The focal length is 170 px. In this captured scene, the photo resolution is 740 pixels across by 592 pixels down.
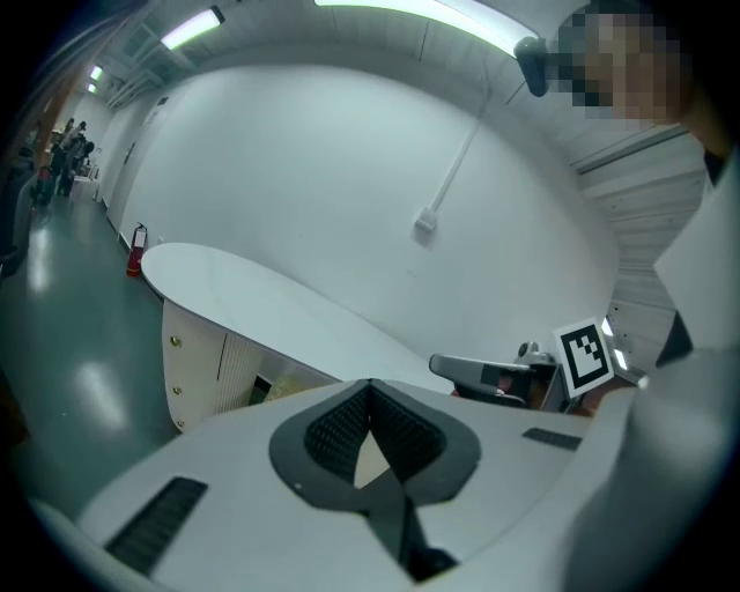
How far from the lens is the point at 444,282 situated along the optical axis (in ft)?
2.76

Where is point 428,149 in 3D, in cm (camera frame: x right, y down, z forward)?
(31.1, -77.7, 75.5)

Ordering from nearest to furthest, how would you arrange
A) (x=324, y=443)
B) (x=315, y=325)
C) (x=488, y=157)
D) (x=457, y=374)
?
(x=324, y=443)
(x=457, y=374)
(x=315, y=325)
(x=488, y=157)

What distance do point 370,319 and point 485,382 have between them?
72.8 centimetres

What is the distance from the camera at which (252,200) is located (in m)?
0.80

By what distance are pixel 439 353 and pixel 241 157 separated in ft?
5.44

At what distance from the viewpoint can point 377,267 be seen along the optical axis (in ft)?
2.74

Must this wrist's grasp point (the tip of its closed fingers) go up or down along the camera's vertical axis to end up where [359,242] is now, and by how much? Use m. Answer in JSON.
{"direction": "up", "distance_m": 0.304}

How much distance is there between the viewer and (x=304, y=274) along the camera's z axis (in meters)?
0.84

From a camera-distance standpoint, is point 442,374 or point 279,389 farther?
point 279,389

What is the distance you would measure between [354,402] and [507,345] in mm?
1191

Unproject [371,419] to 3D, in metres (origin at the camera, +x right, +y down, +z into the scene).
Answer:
(0.001, 0.079, 0.096)

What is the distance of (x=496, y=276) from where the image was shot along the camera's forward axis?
2.743 ft

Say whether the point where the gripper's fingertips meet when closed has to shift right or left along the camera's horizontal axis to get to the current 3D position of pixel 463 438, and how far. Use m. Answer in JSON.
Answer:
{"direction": "right", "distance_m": 0.023}

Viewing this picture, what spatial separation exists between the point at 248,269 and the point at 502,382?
31.45 inches

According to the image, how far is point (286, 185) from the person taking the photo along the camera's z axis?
789 mm

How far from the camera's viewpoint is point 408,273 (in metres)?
0.84

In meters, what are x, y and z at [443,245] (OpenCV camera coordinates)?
(0.364, -0.241, 0.818)

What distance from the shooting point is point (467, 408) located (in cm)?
6.3

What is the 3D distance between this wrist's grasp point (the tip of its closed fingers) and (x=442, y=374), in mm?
106

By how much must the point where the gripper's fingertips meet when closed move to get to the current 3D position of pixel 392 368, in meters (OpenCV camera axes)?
(0.062, 0.184, 0.417)

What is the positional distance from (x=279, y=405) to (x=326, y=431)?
0.081 feet

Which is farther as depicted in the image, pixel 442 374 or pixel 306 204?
pixel 306 204

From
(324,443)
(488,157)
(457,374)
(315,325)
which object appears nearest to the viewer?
(324,443)

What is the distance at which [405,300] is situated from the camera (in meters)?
0.85

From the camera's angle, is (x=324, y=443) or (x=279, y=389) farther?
(x=279, y=389)

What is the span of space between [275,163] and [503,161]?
1.34m
